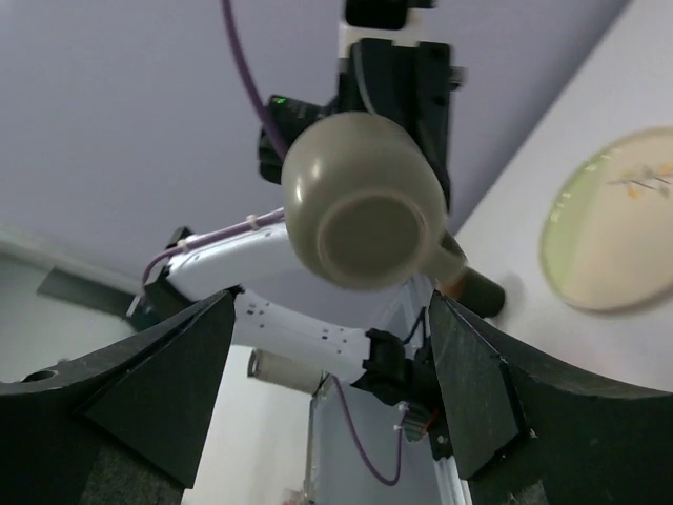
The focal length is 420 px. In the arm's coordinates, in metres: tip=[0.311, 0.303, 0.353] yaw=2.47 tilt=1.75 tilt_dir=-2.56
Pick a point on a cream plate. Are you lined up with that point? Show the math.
Cream plate: at (616, 227)
Spot straight below the gripper: right of the image
Offset right in the image ~ 0.050 m, after correcting for the viewing angle (in raw pixels, the point is left of the landing spot)
Offset up in the image ~ 0.284 m
Image right, in the arm's axes = (cos(yaw), sin(yaw)) = (cos(2.47), sin(2.47)) = (-0.783, 0.622)
Image up, in the arm's axes = (-sin(yaw), cos(yaw)) = (-0.622, -0.783)
Move = offset right * image right + offset up * image up = 0.050 * (-0.783, 0.622) + 0.284 * (-0.622, -0.783) = (-0.216, -0.191) m
Goal = tip + move = (0.311, 0.303) + (-0.216, -0.191) = (0.095, 0.112) m
Length of the move = sqrt((-0.216)**2 + (-0.191)**2) = 0.288 m
Lined up (within 0.02 m)? 0.288 >= 0.02, so no
